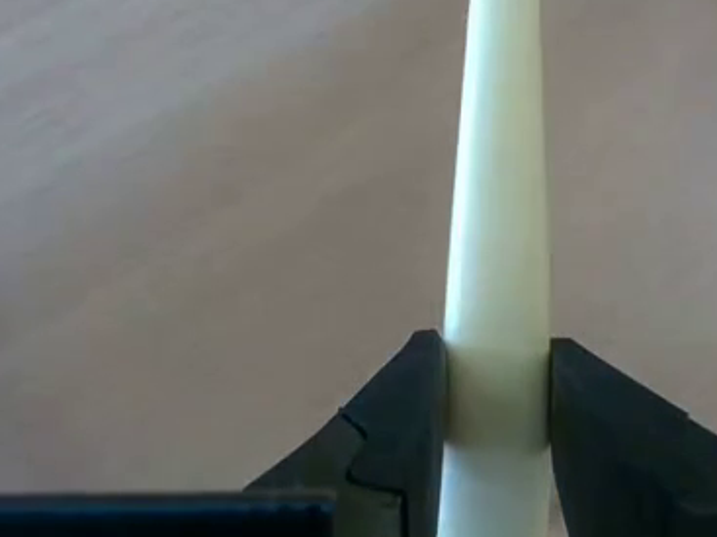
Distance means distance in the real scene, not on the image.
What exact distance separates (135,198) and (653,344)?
0.756 feet

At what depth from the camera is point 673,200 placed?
0.878ft

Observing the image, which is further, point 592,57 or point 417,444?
point 592,57

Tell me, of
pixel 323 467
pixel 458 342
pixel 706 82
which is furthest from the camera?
pixel 706 82

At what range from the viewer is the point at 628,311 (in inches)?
10.58

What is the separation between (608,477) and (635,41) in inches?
9.92

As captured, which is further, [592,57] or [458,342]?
[592,57]

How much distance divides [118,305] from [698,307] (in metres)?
0.25

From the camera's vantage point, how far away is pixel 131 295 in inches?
10.70

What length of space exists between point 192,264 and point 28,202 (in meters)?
0.07

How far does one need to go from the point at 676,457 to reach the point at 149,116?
253 millimetres

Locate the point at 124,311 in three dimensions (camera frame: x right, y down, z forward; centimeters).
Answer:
(-9.4, 1.7, 27.2)

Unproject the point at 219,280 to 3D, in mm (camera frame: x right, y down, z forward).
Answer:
(-56, 5, 271)

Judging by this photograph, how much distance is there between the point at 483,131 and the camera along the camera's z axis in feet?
0.32

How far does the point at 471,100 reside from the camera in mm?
99

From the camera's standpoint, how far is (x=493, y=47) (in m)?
0.10

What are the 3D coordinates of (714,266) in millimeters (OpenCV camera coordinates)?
(161, -1, 268)

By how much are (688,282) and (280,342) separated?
0.18 m

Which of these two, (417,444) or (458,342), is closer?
(417,444)

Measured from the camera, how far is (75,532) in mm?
38

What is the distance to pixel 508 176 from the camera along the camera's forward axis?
0.10m

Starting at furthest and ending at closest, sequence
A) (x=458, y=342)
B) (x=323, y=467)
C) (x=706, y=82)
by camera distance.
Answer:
1. (x=706, y=82)
2. (x=458, y=342)
3. (x=323, y=467)

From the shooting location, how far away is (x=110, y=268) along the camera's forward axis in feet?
0.89
